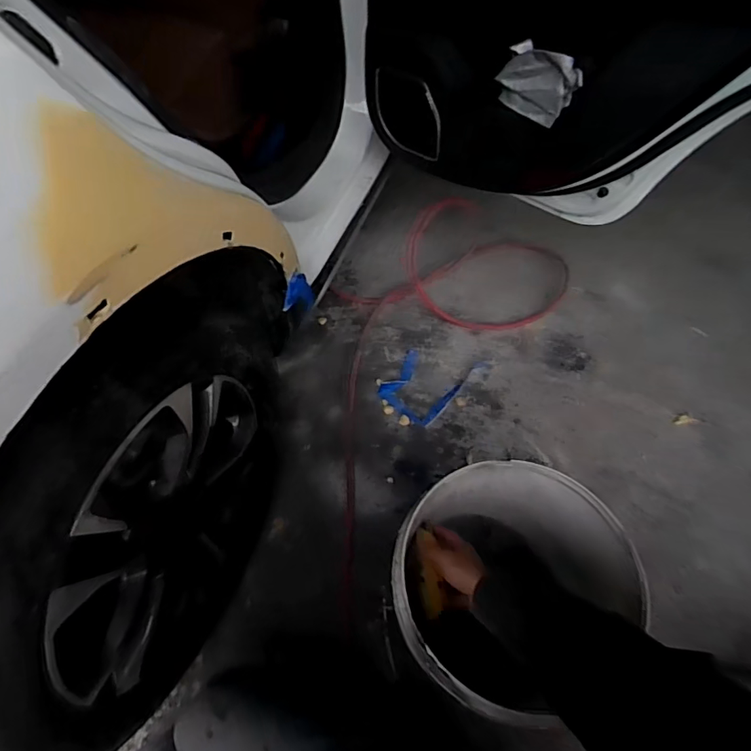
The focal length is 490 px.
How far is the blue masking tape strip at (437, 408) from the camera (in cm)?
121.3
